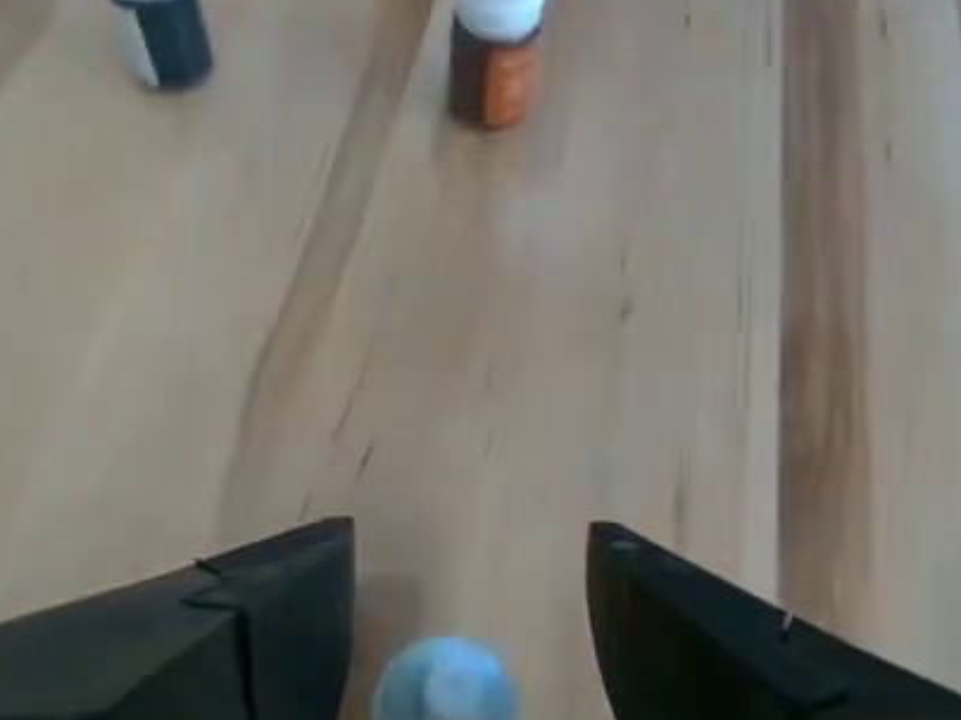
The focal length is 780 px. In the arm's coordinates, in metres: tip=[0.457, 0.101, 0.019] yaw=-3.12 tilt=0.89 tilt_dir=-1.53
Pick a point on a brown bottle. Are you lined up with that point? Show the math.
Brown bottle: pixel (498, 58)
Going straight down, the gripper lands at: (475, 599)
Offset right in the image ≈ 0.008 m
Offset up in the image ≈ 0.110 m
Image right, in the arm's axes = (cos(yaw), sin(yaw)) = (cos(-3.12), sin(-3.12)) = (-1.000, -0.022)
Image up, in the arm's axes = (-sin(yaw), cos(yaw)) = (0.022, -1.000)
Move = offset right × image right + offset up × image up = 0.008 × (-1.000, -0.022) + 0.110 × (0.022, -1.000) = (-0.006, -0.110) m
New position = tip + move = (0.457, 0.101) + (-0.006, -0.110) = (0.451, -0.009) m
Length of the move = √((-0.006)² + (-0.110)²) = 0.110 m
Lined up (within 0.02 m)? 0.110 ≥ 0.02, so no
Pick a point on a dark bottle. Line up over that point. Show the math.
Dark bottle: pixel (160, 34)
Going straight down, the gripper lands at: (475, 599)
Offset right in the image ≈ -0.065 m
Offset up in the image ≈ 0.121 m
Image right, in the arm's axes = (cos(yaw), sin(yaw)) = (cos(-3.12), sin(-3.12)) = (-1.000, -0.022)
Image up, in the arm's axes = (-sin(yaw), cos(yaw)) = (0.022, -1.000)
Move = offset right × image right + offset up × image up = -0.065 × (-1.000, -0.022) + 0.121 × (0.022, -1.000) = (0.068, -0.120) m
New position = tip + move = (0.457, 0.101) + (0.068, -0.120) = (0.525, -0.019) m
Length of the move = √(0.068² + (-0.120)²) = 0.138 m
Already lined up (within 0.02 m)? 0.138 ≥ 0.02, so no
